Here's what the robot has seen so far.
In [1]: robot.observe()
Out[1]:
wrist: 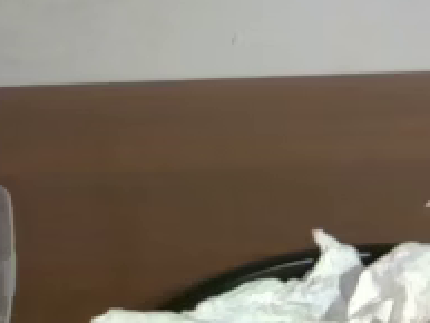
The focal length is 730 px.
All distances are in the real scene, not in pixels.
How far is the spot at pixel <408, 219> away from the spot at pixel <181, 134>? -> Straight line: 16.8 cm.
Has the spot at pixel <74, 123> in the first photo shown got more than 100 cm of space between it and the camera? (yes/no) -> no
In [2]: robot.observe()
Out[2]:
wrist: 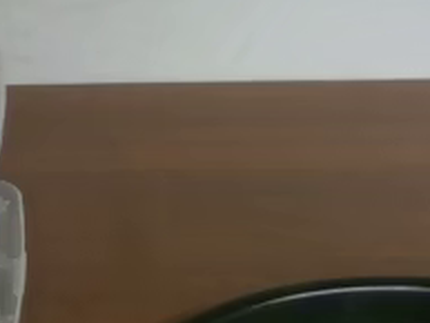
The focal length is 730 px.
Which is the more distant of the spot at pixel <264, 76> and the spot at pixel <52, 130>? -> The spot at pixel <264, 76> is deeper.
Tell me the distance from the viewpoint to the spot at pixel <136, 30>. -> The spot at pixel <136, 30> sits about 60.9 cm away.
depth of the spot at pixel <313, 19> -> 63.4 cm, roughly.
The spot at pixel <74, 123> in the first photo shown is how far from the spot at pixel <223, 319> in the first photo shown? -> 26.0 cm or so.
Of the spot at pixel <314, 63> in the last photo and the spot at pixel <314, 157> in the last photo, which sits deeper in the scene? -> I think the spot at pixel <314, 63> in the last photo.
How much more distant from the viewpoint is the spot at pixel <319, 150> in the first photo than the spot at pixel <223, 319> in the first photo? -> It's 20.2 cm deeper.
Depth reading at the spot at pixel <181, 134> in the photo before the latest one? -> Estimated at 54.8 cm.
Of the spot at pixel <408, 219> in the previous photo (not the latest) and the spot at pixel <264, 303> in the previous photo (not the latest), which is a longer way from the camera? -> The spot at pixel <408, 219> in the previous photo (not the latest) is farther.
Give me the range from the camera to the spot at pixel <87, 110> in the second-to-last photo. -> Approximately 57.3 cm.
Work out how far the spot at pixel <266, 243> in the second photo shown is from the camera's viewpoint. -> 43.9 cm or so.
